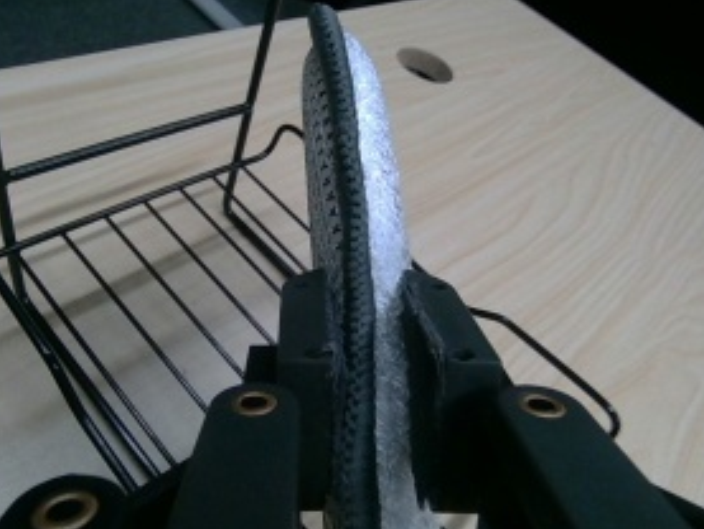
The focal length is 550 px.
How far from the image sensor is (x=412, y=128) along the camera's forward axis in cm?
38.9

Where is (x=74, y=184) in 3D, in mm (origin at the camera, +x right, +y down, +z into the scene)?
(-131, -38, 254)

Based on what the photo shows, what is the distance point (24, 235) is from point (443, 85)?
1.085ft

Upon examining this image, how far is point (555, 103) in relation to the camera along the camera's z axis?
19.43 inches

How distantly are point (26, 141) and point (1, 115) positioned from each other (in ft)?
0.07

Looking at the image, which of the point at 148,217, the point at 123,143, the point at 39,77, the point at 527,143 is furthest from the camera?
the point at 527,143

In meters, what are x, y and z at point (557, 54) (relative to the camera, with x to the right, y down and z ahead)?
(0.203, -0.208, 0.566)

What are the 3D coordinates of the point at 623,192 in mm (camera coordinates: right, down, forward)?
(206, -55, 434)

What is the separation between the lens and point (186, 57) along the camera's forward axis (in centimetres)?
34.8

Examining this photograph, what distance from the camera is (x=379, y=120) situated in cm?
13.2

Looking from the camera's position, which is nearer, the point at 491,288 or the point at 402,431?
the point at 402,431

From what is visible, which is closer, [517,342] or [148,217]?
[148,217]

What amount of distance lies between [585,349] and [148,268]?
231 mm

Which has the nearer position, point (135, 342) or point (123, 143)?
point (123, 143)

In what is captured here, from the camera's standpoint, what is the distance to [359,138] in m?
0.12

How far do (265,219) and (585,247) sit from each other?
0.703 feet

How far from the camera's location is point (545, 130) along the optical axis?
454 millimetres

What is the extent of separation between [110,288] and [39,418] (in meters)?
0.06

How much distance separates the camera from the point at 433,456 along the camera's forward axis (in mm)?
83

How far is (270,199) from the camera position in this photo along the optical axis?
0.29m

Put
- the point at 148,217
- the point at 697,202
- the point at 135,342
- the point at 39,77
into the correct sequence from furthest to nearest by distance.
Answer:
the point at 697,202
the point at 39,77
the point at 148,217
the point at 135,342

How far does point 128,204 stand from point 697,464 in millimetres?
297

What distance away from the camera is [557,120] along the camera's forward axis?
47.2cm
